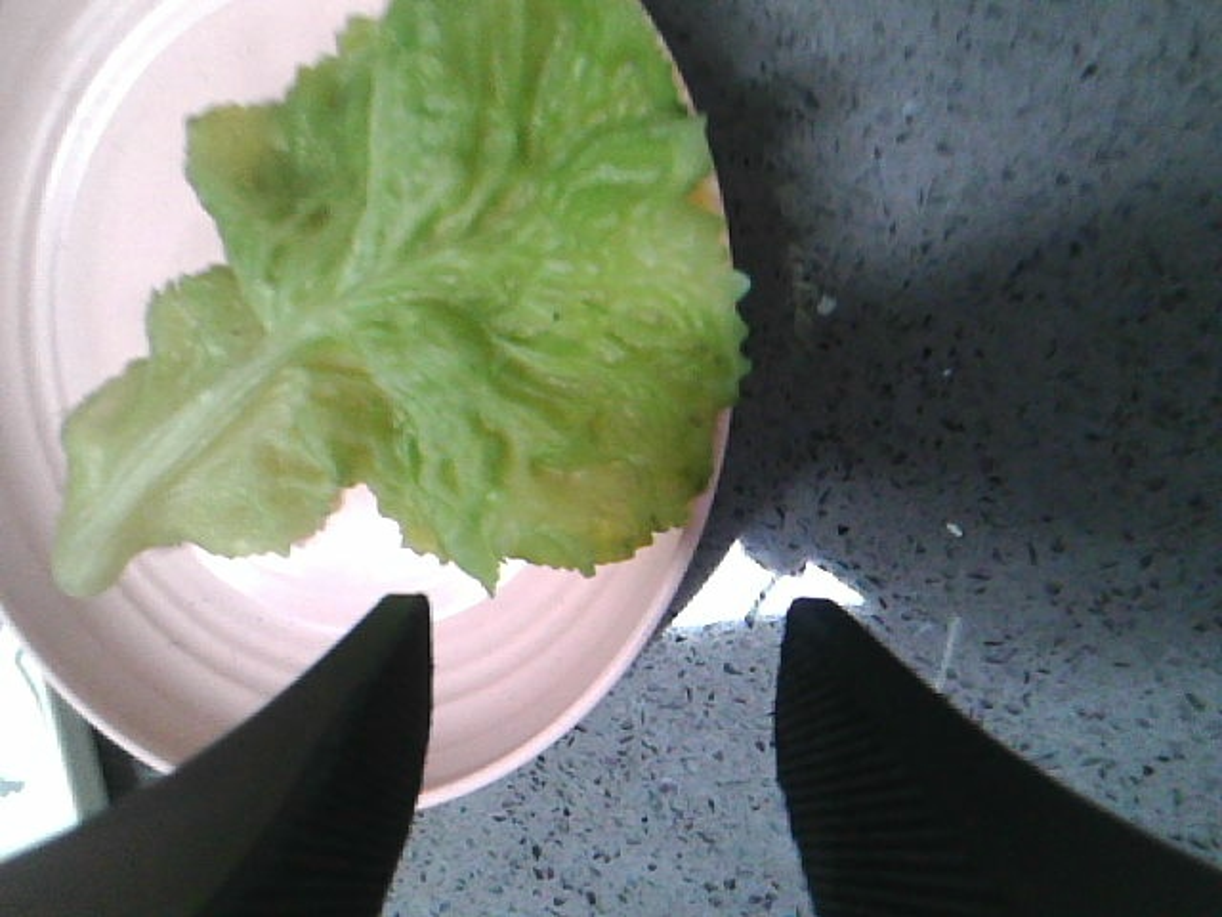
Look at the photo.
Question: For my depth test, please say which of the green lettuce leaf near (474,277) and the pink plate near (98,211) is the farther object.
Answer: The pink plate

